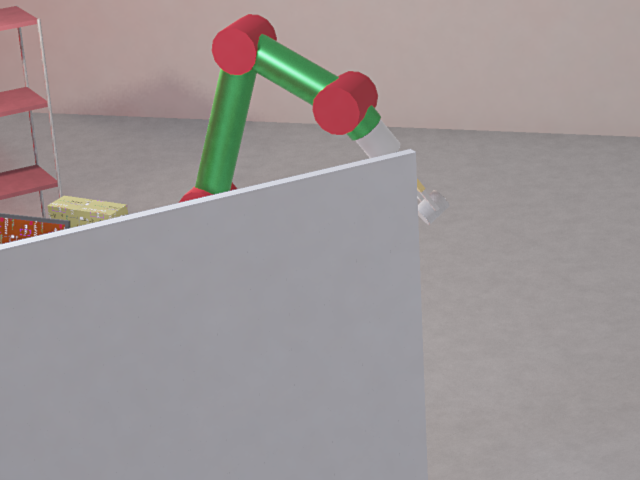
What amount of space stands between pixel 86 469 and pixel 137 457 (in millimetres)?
99

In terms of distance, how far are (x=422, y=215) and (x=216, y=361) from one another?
2.219 ft

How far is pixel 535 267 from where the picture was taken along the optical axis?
556.4cm

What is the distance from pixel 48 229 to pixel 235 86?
503 mm

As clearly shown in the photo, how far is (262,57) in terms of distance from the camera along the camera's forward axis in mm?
3506

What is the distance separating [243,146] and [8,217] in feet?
10.97

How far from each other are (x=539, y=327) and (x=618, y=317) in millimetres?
254

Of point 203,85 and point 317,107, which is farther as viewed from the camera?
point 203,85

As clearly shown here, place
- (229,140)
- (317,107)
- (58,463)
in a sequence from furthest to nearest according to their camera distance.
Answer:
(229,140)
(317,107)
(58,463)

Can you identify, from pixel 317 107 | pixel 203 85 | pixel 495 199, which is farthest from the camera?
pixel 203 85

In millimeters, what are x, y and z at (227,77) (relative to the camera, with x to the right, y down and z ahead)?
(-199, -349, 3577)

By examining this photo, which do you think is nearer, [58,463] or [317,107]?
[58,463]

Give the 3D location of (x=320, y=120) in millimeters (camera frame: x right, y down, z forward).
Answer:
(1, -246, 3429)

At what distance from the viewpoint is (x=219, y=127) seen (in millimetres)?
3631

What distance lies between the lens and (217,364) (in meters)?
3.08

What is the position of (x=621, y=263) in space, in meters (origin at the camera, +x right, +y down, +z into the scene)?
(1.006, 0.078, 5.554)

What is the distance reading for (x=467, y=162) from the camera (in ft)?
21.41

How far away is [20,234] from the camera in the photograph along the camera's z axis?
11.585ft

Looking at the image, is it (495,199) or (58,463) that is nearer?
(58,463)

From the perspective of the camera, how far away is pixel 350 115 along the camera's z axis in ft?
11.15

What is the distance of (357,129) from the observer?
3440 millimetres

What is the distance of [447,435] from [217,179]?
1.24 metres

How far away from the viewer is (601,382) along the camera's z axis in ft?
15.73
